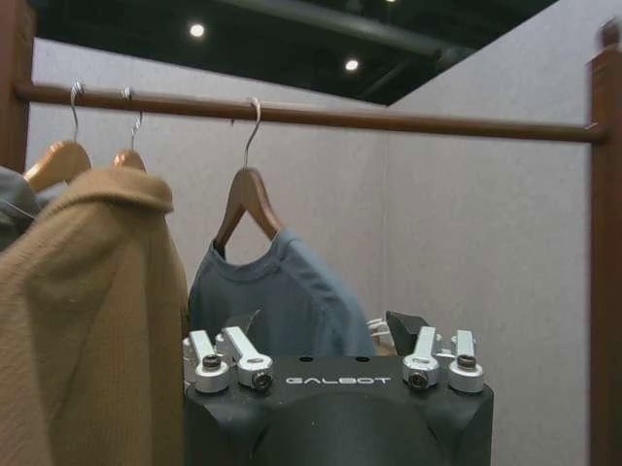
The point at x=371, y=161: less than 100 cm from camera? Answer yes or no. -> no
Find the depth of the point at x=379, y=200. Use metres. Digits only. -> 1.430
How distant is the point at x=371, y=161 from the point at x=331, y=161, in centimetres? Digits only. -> 16.6
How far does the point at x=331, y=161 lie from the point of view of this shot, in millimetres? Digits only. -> 1355
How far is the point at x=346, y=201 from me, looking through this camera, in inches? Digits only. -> 54.2
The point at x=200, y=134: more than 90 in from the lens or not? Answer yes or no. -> no
